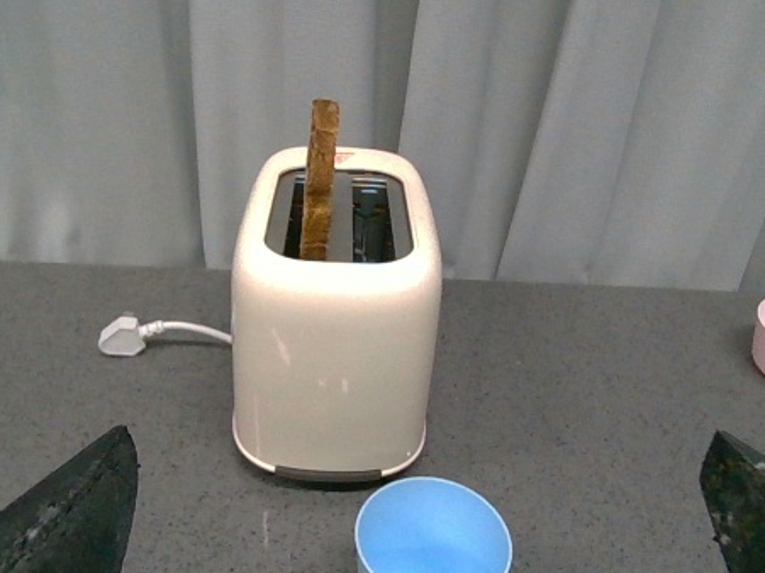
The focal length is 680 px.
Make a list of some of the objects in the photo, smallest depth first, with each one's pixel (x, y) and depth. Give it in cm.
1. cream toaster: [333, 358]; 40.6 cm
2. white power plug: [124, 336]; 57.7 cm

